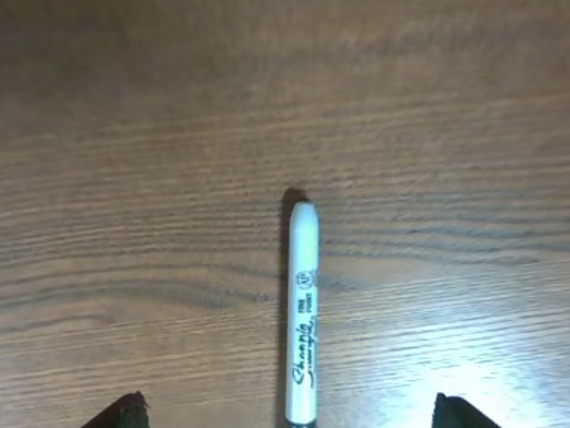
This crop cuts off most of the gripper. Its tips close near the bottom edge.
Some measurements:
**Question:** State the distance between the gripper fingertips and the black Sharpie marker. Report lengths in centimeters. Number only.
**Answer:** 9.5

